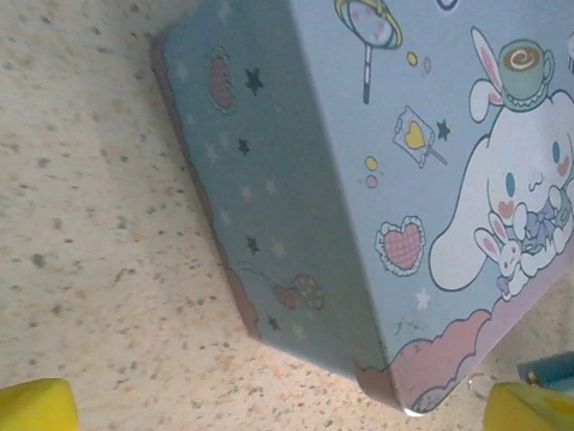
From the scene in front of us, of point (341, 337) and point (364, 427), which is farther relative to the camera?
point (364, 427)

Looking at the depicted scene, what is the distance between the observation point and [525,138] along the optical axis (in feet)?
0.519

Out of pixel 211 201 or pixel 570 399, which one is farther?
pixel 211 201

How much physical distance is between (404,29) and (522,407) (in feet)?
0.290

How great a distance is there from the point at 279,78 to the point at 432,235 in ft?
0.193

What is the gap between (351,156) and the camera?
10.8 cm

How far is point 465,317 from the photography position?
13.8 cm

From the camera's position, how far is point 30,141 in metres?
0.133

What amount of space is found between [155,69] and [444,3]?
0.090 meters

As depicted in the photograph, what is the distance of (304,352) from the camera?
15.1 centimetres

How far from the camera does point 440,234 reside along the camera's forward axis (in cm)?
13.0

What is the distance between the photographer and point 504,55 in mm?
148

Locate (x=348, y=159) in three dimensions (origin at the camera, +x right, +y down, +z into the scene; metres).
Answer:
(0.014, -0.013, 0.108)

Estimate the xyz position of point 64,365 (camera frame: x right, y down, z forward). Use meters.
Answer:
(-0.068, 0.046, 0.139)

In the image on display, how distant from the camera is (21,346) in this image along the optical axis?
0.432 ft

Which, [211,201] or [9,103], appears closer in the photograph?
[9,103]

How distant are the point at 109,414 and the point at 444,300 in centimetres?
11.1
